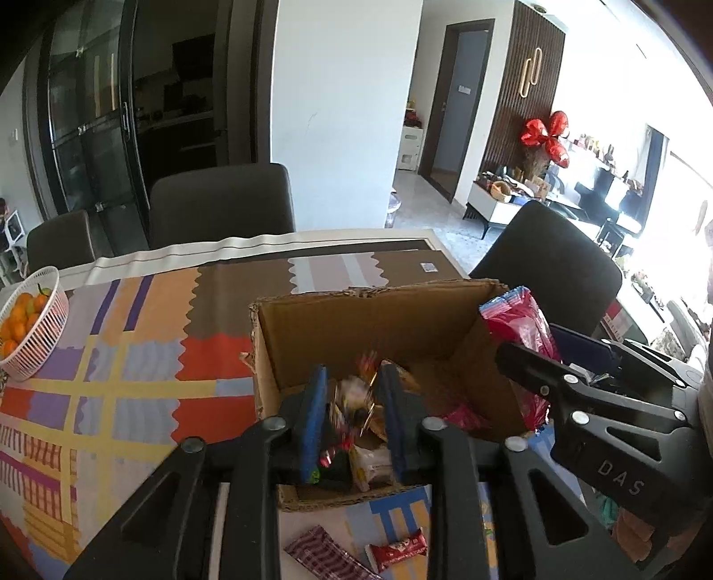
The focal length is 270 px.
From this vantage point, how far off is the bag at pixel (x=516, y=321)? 12.6 centimeters.
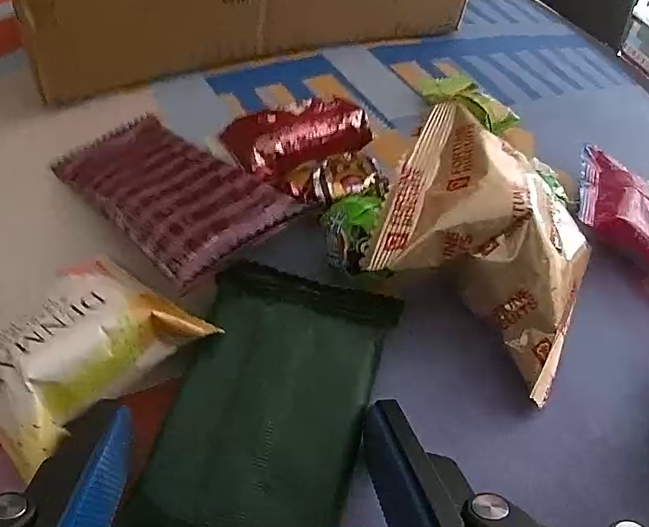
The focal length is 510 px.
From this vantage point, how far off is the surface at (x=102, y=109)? 19.4 centimeters.
